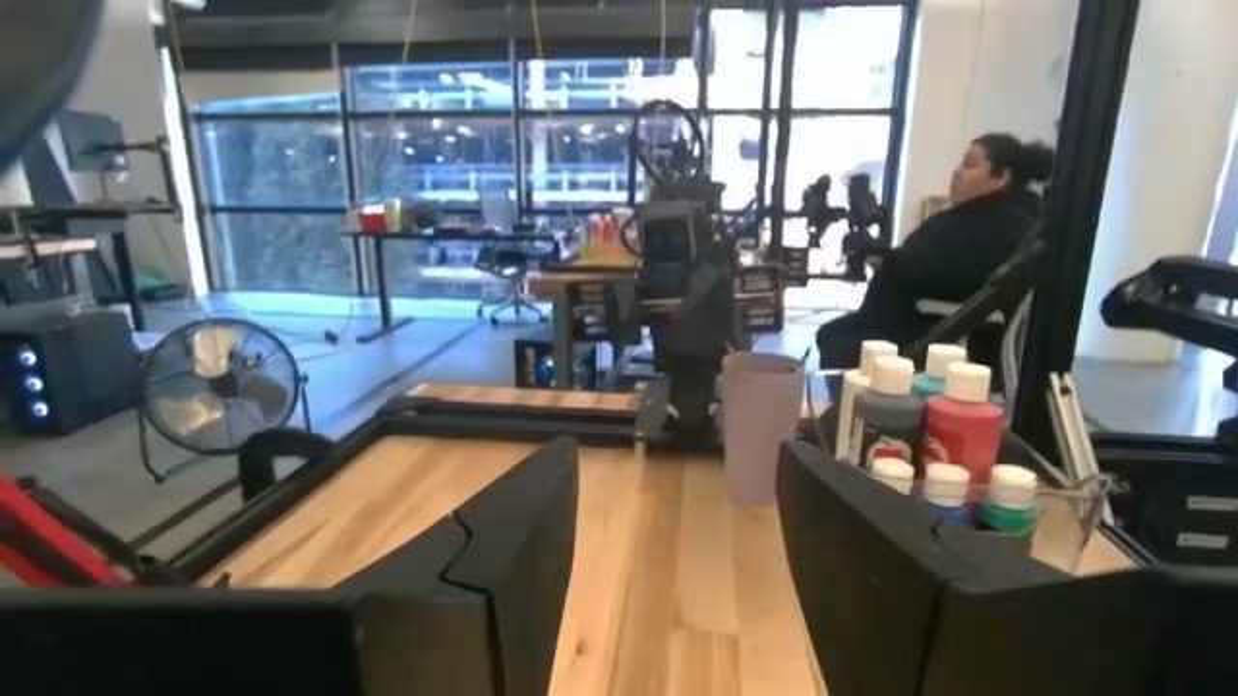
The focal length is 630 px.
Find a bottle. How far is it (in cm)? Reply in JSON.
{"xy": [964, 424], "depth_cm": 42.7}
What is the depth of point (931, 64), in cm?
408.3
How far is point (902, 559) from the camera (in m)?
0.068
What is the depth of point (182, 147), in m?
4.721
